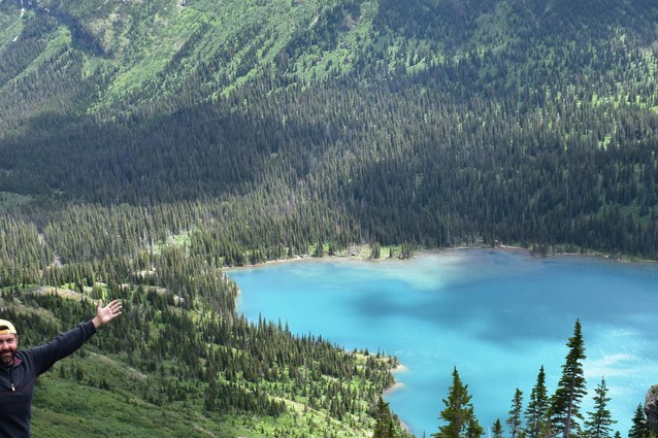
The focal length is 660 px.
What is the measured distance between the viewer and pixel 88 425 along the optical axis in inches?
2991

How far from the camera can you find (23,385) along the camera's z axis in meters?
10.0

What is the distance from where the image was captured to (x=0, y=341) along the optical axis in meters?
9.95

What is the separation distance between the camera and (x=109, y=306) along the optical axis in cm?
1117

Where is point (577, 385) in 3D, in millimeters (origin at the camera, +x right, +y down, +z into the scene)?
(19250, 13142, 52689)

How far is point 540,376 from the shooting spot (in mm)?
60385

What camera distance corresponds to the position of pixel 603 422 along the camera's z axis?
52.5 metres

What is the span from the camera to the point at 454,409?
34827 mm

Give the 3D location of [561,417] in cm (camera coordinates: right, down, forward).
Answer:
(1917, 1661, 5573)

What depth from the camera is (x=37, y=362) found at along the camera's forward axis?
10625 mm

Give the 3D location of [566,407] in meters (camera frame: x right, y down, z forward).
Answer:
(18.62, 14.97, 53.02)

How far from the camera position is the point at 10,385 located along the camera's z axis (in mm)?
9967
